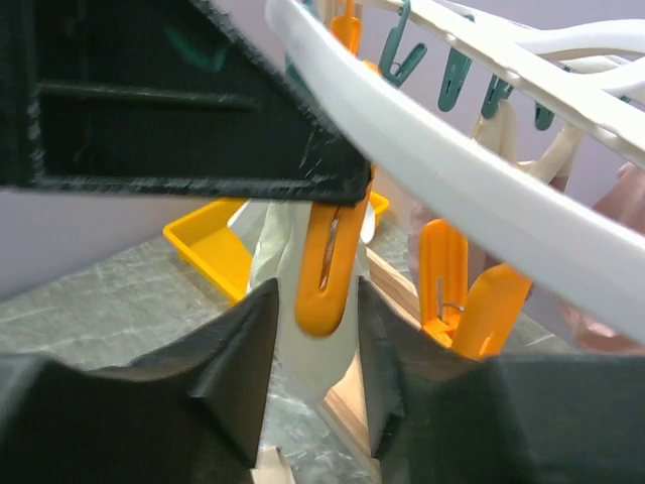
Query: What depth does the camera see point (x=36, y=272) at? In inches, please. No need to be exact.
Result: 27 inches.
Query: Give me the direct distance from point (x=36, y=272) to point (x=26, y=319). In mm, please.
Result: 87 millimeters.
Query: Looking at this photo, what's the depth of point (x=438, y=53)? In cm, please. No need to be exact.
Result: 60 centimeters.
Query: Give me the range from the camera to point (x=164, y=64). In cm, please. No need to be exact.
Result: 10 centimeters.
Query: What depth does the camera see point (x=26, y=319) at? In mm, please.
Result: 627 millimeters.
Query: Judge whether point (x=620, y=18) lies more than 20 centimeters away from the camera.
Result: Yep.
